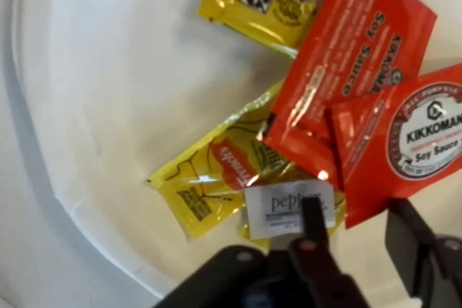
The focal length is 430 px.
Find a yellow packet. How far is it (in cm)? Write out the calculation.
Position in the image: (228, 162)
Opposite edges: (213, 130), (253, 184)
Apparent size = √((253 − 213)² + (184 − 130)²) = 67 px
True size ≈ 2.6 cm
Depth = focal length × true size / apparent size = 430 × 2.6 / 67 = 16.7 cm
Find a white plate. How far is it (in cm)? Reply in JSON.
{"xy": [136, 73], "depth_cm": 16.1}
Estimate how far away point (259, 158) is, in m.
0.17
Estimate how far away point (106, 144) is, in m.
0.16
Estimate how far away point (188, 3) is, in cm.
15.6
